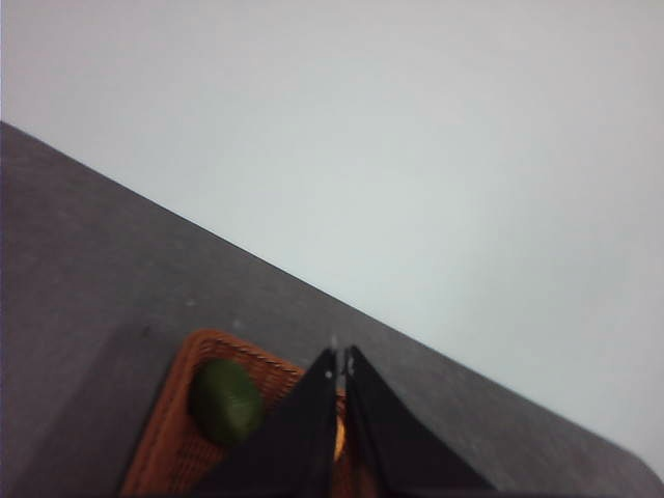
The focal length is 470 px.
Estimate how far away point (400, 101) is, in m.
0.693
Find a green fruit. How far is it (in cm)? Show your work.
Location: (224, 398)
Opposite edges: (195, 420), (252, 383)
Apparent size = sqrt((252 - 195)^2 + (420 - 383)^2) = 68 px
Physical size: about 5.7 cm
Distance = focal length * physical size / apparent size = 470 * 5.7 / 68 = 39.4 cm
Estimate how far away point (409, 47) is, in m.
0.663
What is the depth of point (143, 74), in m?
0.649
